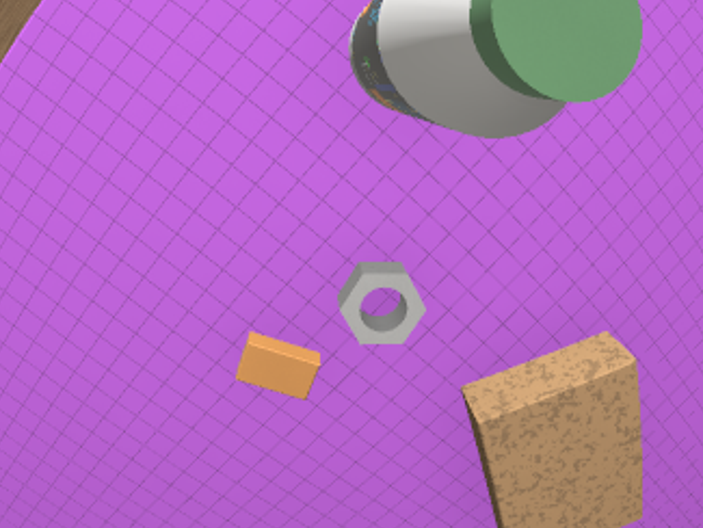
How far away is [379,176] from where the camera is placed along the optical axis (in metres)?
0.242

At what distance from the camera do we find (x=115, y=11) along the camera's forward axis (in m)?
0.210

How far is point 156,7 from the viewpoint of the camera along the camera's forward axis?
0.212m

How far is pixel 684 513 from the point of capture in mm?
327

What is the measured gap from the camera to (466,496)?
30.0 cm

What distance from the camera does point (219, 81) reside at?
8.82 inches

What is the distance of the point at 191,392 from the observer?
266mm

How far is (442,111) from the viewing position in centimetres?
13.3

